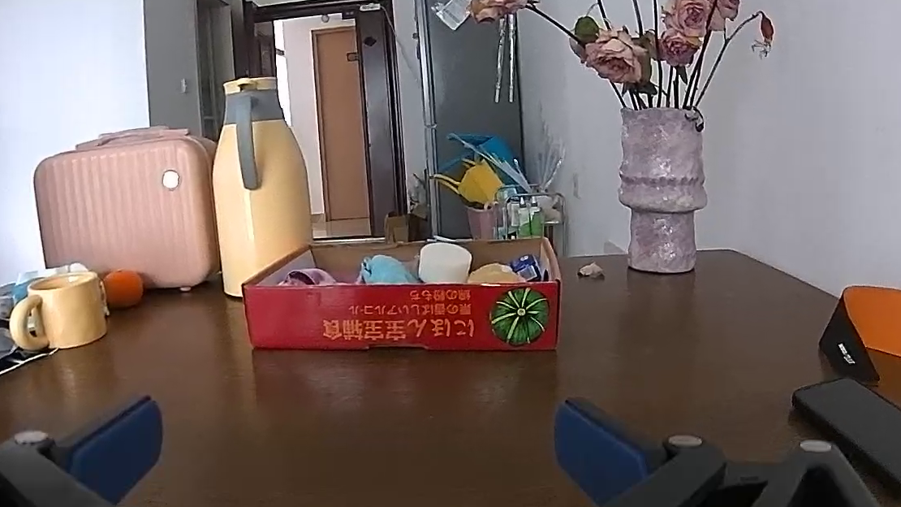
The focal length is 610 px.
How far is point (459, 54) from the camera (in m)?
3.29
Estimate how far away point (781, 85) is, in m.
0.73
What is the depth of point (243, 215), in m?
0.83
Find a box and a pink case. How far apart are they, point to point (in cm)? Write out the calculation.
Box: at (284, 316), depth ≈ 63.1 cm
Pink case: at (113, 210), depth ≈ 89.1 cm
Difference in the image plane ≈ 33.6 cm
Depth difference = 89.1 - 63.1 = 26.0 cm
Total distance = sqrt(difference in the image plane^2 + depth difference^2) = sqrt(33.6^2 + 26.0^2) = 42.5 cm
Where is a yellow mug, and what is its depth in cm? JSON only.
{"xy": [67, 305], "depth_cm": 67.6}
